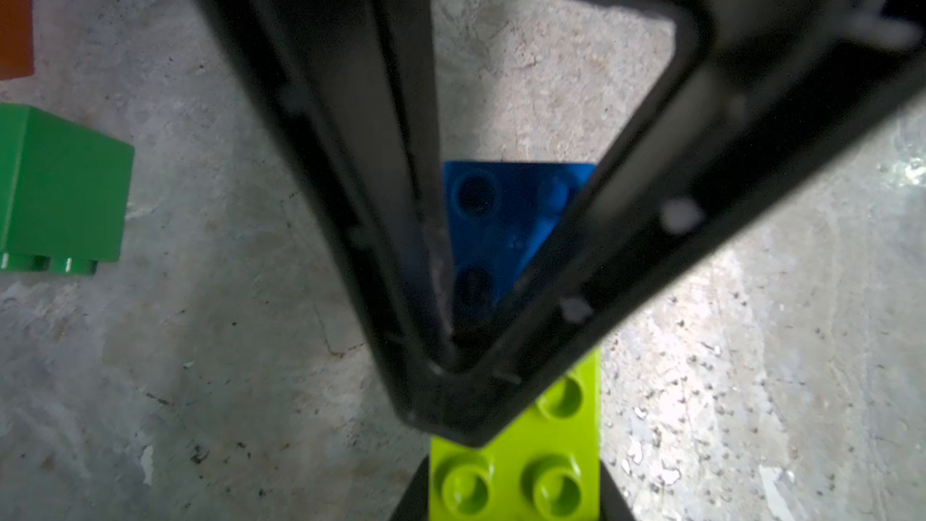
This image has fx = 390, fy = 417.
Along the camera's viewing axis, the lime-green brick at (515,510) is 72 millimeters out.
